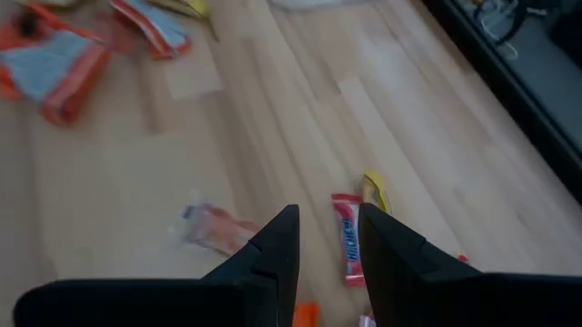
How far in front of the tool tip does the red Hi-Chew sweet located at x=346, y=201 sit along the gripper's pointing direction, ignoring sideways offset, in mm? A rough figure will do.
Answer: 91 millimeters
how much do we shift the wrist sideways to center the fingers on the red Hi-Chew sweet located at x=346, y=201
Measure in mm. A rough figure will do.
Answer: Right 27 millimeters
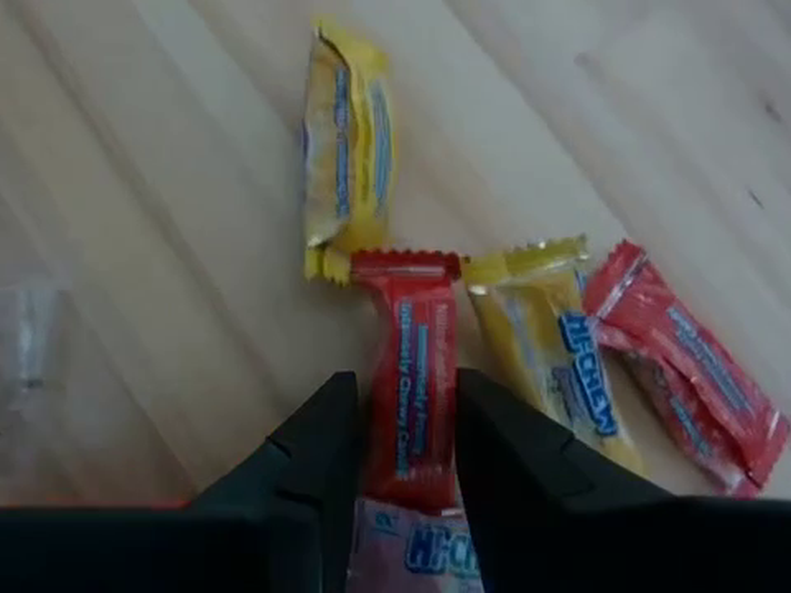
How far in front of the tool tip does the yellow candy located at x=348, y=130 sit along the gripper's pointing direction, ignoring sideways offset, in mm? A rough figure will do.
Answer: 20 millimeters
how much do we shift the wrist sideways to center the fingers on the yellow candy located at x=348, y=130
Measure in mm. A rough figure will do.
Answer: Left 9 millimeters
